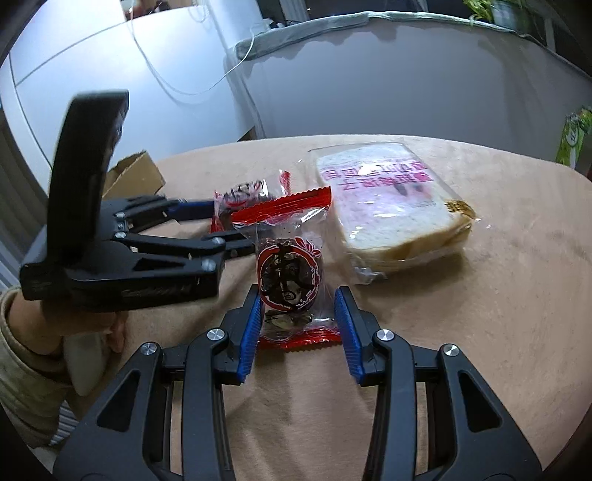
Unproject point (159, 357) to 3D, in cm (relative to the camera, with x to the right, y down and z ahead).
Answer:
(-4.8, 4.3, 6.1)

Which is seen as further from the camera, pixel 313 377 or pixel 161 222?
pixel 161 222

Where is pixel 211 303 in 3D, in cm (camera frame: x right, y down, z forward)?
(-6.1, 4.9, 14.8)

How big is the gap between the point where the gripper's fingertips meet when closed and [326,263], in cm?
3.1

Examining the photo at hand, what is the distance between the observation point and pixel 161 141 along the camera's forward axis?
45.9 centimetres

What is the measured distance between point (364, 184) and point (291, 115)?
0.65m

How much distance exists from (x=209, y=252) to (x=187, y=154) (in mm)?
336

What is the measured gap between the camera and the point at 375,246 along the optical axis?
0.11 m

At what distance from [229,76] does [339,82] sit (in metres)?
0.36

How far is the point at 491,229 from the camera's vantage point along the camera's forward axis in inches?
4.85

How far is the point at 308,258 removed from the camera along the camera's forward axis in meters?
0.11

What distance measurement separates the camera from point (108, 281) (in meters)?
0.07

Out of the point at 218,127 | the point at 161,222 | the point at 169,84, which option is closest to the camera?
the point at 161,222

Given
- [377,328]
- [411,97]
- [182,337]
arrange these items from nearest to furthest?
[377,328], [182,337], [411,97]

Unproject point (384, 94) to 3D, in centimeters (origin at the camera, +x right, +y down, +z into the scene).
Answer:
(24.3, -38.8, 51.5)

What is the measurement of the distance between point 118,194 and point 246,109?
1.977ft

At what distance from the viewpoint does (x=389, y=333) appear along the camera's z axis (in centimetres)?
7.7

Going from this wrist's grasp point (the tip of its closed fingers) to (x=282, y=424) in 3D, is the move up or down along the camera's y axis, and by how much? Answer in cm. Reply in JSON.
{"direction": "down", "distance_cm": 5.9}

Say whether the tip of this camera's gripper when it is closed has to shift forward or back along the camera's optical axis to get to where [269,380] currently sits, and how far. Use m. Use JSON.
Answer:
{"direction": "back", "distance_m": 0.026}

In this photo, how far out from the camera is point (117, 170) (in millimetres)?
352

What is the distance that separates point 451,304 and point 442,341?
23 millimetres

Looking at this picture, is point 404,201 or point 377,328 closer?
point 377,328

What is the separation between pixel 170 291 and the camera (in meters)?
0.09

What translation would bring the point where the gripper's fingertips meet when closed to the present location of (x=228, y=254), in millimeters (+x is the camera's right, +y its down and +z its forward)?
(-42, -24, 2)

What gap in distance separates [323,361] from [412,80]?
65.6 centimetres

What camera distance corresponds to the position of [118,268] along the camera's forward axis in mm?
81

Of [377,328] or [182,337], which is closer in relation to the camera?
[377,328]
